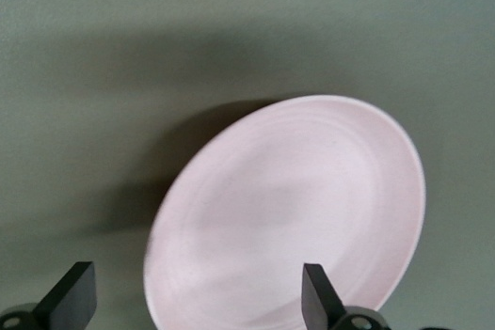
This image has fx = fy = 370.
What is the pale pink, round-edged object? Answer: A plate
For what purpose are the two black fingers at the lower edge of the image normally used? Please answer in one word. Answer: Gripping
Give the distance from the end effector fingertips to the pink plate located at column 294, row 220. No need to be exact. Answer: about 4 inches
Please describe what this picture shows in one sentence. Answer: A pale pink plate is seen against a plain grey-green surface, with two black gripper fingers at the lower edge of the image.
